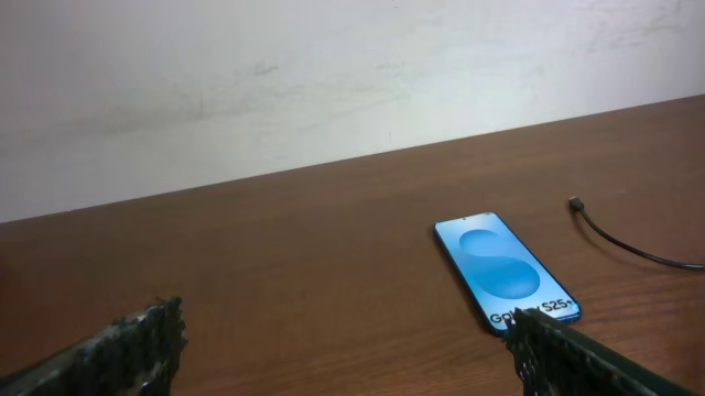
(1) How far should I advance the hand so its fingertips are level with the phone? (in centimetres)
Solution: 18 centimetres
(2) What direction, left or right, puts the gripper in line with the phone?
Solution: right
